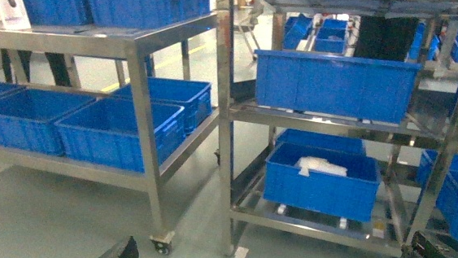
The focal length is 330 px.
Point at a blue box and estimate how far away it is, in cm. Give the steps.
Pixel: (369, 89)
Edges: (257, 75), (410, 94)
Span in the image = √((410 - 257)² + (94 - 75)²) = 154 px
Actual span ≈ 45.1 cm
Depth = focal length × actual span / span in the image = 330 × 45.1 / 154 = 96.6 cm
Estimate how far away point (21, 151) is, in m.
1.41
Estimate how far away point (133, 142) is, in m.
1.21
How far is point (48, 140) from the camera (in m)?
1.34
